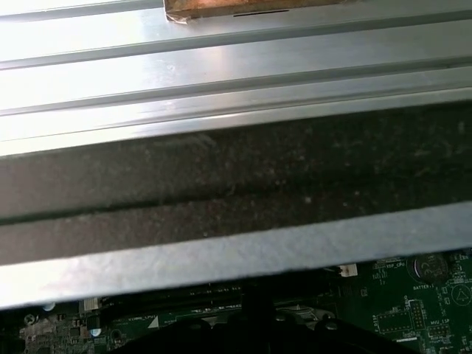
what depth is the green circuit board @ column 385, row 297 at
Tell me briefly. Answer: Along the camera's viewing axis, the green circuit board @ column 385, row 297 is 177 mm out.
